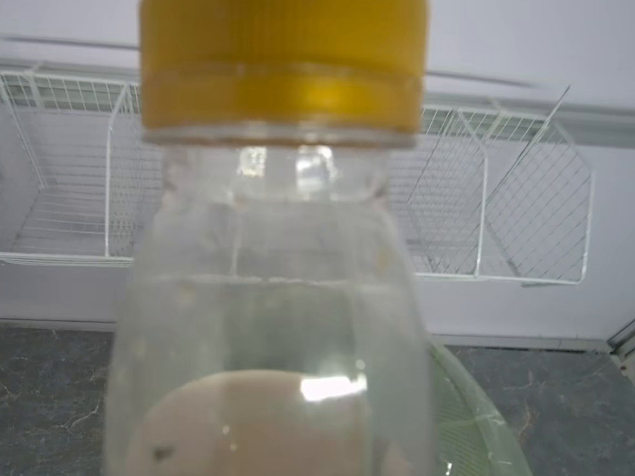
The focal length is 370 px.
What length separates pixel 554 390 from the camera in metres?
0.69

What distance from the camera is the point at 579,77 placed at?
17.76 inches

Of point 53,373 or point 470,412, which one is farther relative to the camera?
point 53,373

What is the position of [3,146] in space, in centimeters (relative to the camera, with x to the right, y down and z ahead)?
(-35.8, -9.8, 37.3)

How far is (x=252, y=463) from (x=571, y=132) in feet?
1.76

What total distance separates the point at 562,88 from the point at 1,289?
78.6 centimetres

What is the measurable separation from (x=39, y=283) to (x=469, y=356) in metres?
0.73

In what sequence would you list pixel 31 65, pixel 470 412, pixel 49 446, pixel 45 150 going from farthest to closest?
pixel 49 446
pixel 45 150
pixel 31 65
pixel 470 412

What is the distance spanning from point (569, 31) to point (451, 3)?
0.414ft

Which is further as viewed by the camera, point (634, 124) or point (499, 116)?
point (634, 124)

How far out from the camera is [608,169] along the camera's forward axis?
0.55 m

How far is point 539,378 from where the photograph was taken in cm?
70.8

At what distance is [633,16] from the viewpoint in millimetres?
420

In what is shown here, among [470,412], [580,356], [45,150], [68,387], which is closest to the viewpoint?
[470,412]

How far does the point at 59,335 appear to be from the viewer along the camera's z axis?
543 mm

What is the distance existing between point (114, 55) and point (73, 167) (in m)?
0.14

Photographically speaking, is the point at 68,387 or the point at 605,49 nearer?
the point at 605,49

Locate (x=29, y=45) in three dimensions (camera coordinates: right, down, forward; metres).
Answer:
(-0.278, -0.175, 0.325)

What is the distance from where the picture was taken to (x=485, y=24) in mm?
398

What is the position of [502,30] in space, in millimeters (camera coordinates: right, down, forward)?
(174, -187, 405)

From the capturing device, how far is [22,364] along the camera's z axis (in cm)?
49.5

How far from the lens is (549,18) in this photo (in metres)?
0.41

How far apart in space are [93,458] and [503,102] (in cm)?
64.2
